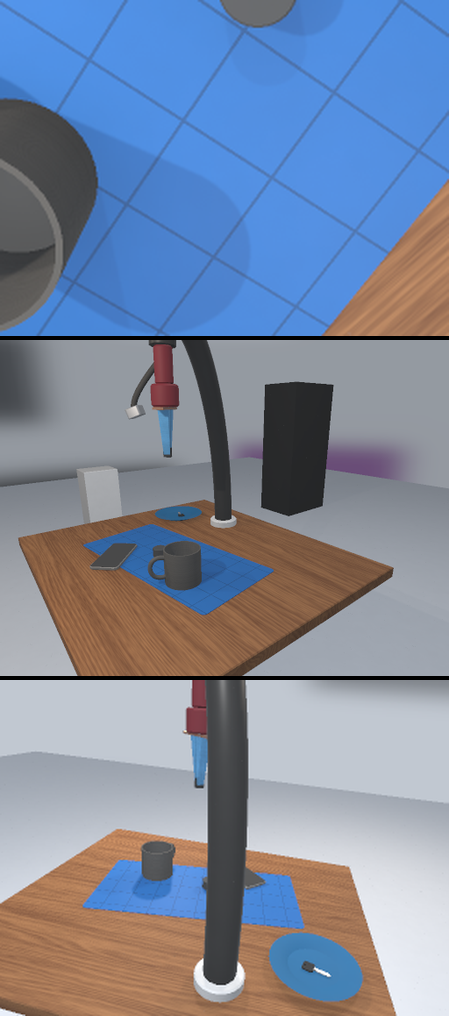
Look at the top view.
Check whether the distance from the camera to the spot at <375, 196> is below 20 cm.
No.
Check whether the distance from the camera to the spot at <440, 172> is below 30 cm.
No.
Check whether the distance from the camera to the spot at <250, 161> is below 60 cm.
Yes.
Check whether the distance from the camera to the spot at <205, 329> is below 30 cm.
No.
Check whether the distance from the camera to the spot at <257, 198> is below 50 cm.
Yes.
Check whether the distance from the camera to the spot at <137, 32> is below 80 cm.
Yes.
